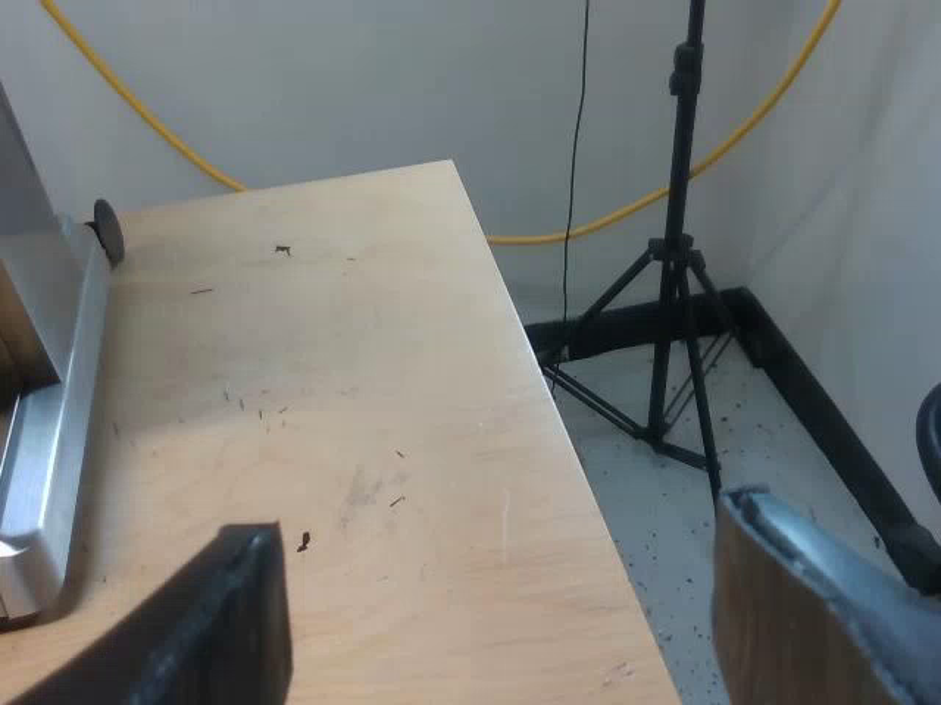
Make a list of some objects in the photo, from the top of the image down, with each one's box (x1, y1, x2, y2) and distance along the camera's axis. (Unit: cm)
black tripod stand: [540, 0, 741, 501], 124.1 cm
silver metal machine: [0, 85, 124, 620], 55.9 cm

